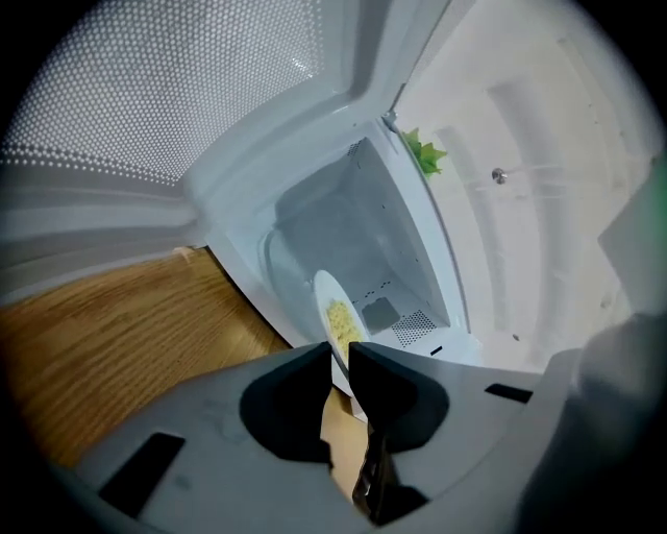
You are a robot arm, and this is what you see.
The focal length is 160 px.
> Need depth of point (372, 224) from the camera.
37.2 cm
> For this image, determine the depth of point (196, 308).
11.9 cm
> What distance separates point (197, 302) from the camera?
12.4 cm
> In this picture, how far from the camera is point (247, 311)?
18.5 cm
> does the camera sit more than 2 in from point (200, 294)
yes
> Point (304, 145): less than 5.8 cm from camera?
no
